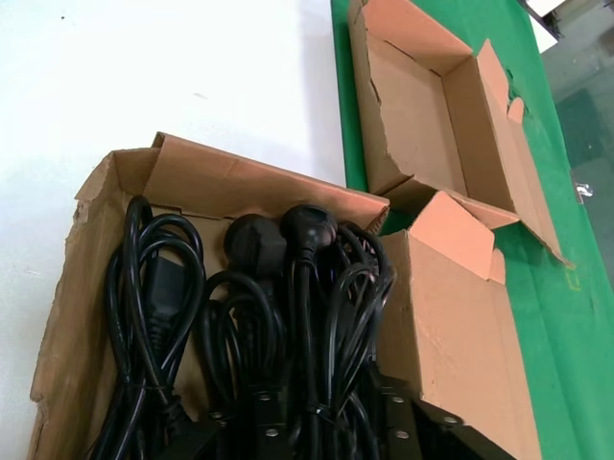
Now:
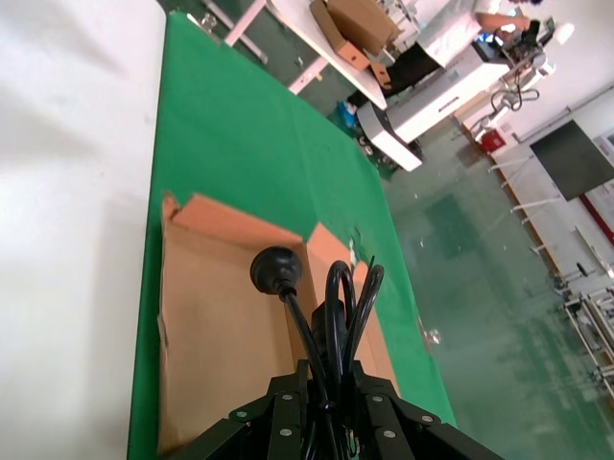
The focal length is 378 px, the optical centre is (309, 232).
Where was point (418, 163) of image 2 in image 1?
[554, 42]
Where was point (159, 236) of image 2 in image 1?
[346, 31]
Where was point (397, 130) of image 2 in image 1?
[531, 0]
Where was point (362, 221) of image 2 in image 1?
[513, 64]
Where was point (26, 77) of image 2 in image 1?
out of view
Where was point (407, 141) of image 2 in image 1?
[540, 14]
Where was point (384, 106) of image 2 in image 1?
out of view
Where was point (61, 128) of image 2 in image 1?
out of view
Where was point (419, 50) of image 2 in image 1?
out of view
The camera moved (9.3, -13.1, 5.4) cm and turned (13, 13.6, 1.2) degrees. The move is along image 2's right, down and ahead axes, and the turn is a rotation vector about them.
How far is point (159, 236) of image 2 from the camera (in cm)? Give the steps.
In image 1: (346, 31)
Lens distortion: small
Without the rotation = (346, 31) rotated by (-13, -13.6, -1.2) degrees = (253, 130)
Parallax in y = 130 - 236 = -106 px
Pixels from centre = 130 - 232 = -102 px
Depth = (focal length × move down - pixels from centre × move ahead) / parallax = (378 × (-13.1) - (-102) × 5.4) / (-106) = (-4951.8 - (-550.8)) / (-106) = -4401 / (-106) = 41.5 cm
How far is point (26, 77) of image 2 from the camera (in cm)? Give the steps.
In image 1: out of view, so can't triangulate
Depth by eye ≈ 38.8 cm
